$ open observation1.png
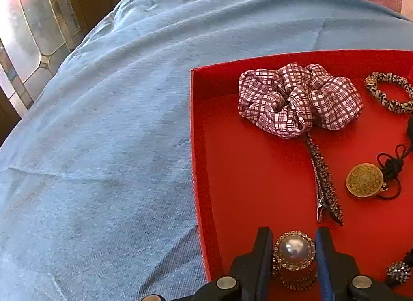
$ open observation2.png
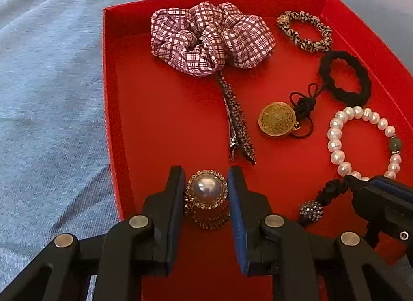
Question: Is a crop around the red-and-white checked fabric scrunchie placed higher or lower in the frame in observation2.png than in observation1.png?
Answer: Higher

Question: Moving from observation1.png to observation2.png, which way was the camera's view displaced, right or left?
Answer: Right

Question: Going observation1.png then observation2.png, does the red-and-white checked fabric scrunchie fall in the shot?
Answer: No

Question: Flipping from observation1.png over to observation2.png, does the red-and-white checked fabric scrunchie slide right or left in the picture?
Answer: Left

